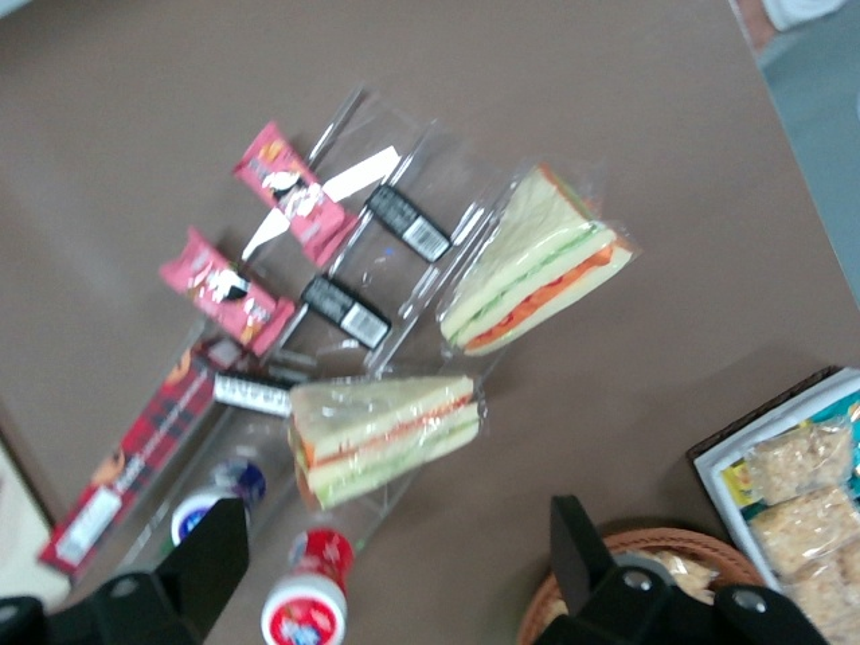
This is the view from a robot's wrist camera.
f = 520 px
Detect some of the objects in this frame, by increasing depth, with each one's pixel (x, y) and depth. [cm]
wrapped sandwich: [348, 440], 31.5 cm
wrapped sandwich: [546, 253], 31.8 cm
red plaid box: [183, 398], 44.0 cm
pink snack packet: [270, 165], 46.4 cm
pink snack packet: [200, 273], 47.0 cm
clear plastic tray: [367, 137], 53.0 cm
clear plastic tray: [456, 190], 54.2 cm
clear plastic tray: [261, 438], 54.6 cm
brown wicker basket: [733, 567], 56.3 cm

